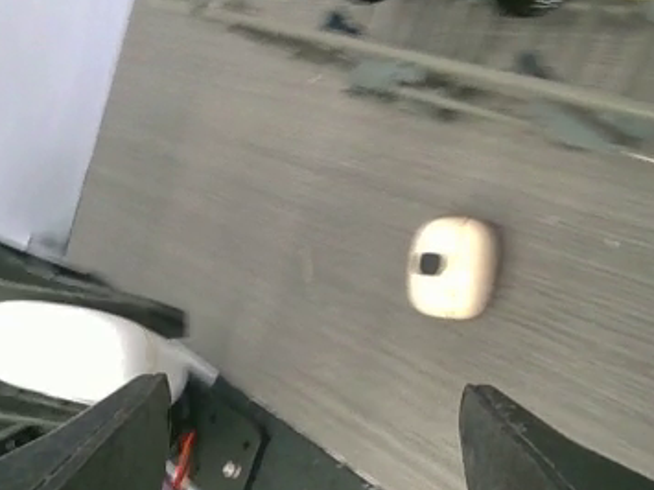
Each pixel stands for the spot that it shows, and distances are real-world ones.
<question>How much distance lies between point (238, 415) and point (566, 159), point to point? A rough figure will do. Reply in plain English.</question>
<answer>Roughly 268 mm in a straight line.</answer>
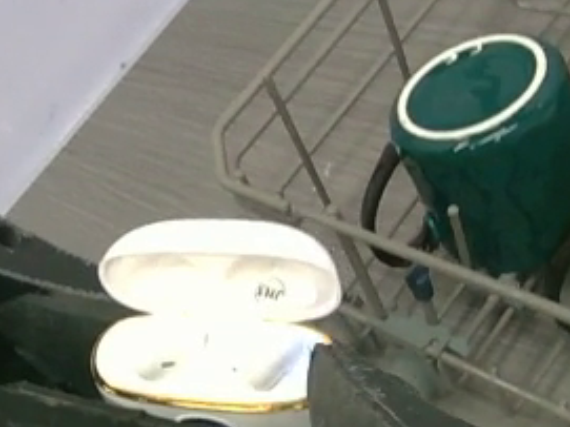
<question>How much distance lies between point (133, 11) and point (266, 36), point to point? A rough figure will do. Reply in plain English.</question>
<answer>Roughly 184 mm in a straight line.</answer>
